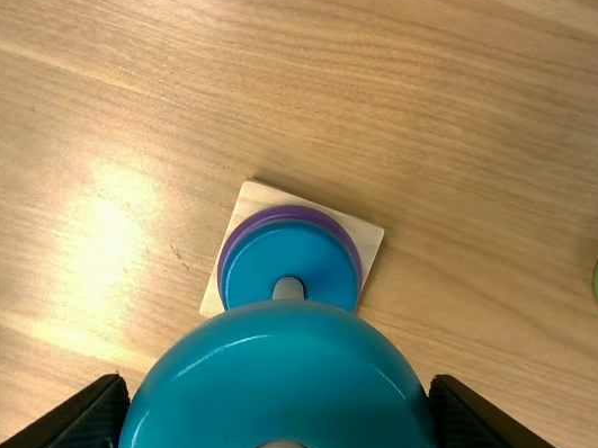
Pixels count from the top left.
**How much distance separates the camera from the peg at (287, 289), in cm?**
19.7 centimeters

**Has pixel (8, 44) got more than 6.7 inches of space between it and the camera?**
yep

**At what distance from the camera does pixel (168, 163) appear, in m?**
0.258 meters

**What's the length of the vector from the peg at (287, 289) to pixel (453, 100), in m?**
0.149 meters

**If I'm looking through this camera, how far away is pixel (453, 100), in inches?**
10.1 inches

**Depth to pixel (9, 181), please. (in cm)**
25.7 centimeters

